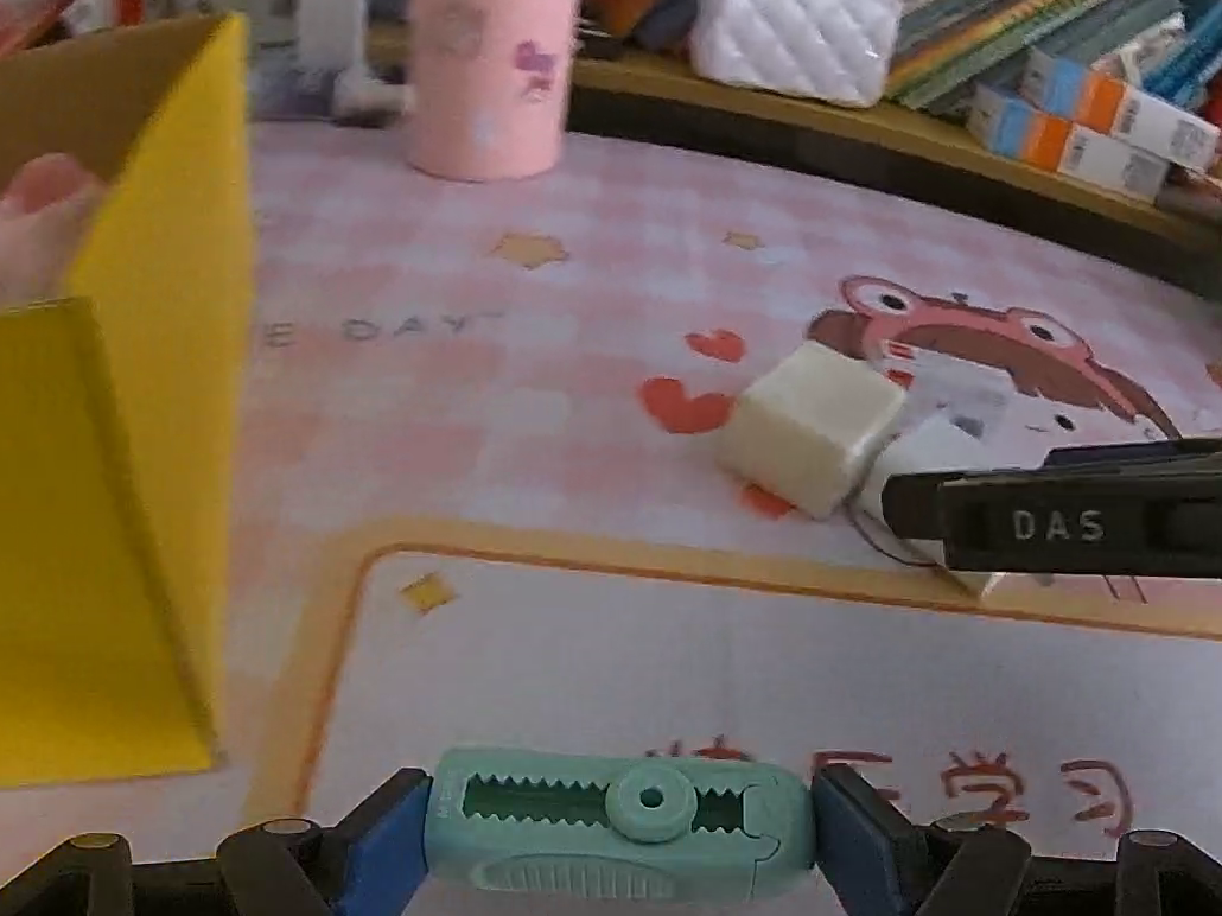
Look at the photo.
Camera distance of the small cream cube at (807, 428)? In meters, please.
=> In this image, the depth of the small cream cube at (807, 428) is roughly 0.265 m.
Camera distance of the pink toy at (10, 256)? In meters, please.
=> In this image, the depth of the pink toy at (10, 256) is roughly 0.204 m.
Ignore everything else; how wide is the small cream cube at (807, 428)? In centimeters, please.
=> The small cream cube at (807, 428) has a width of 4.5 cm.
